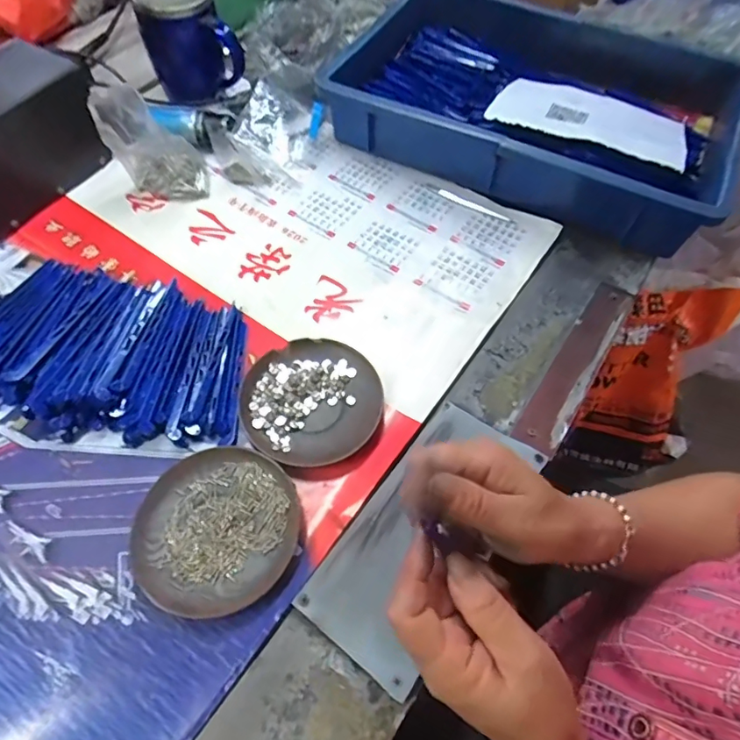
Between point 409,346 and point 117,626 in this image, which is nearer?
point 117,626

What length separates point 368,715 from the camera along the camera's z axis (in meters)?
0.32

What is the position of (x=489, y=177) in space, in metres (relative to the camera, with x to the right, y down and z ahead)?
(0.126, -0.203, 0.534)

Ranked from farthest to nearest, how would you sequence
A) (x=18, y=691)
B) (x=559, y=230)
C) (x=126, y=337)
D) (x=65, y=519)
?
(x=559, y=230) → (x=126, y=337) → (x=65, y=519) → (x=18, y=691)

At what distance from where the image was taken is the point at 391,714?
0.32m

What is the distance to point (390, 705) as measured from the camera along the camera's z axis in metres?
0.32

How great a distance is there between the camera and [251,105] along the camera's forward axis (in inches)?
22.38

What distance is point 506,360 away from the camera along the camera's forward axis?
458mm

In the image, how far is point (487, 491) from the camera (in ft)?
0.88

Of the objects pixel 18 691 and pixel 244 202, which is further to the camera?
pixel 244 202

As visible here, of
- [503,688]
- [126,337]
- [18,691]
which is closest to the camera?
[503,688]

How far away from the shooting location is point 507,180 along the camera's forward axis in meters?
0.53

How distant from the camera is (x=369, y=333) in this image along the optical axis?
0.46 m

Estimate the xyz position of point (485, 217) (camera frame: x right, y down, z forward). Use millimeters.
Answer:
(125, -165, 550)

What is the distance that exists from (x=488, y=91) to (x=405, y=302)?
0.32m

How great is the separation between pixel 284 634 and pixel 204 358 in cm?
22.9

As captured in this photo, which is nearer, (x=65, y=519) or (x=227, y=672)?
(x=227, y=672)

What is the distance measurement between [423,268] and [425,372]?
0.399 ft

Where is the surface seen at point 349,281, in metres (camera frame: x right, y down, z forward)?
(-0.020, -0.088, 0.500)

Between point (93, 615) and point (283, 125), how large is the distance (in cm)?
51.1

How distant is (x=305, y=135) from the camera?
0.59 m

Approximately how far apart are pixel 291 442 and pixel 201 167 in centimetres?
34.1

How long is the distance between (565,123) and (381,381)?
371 mm
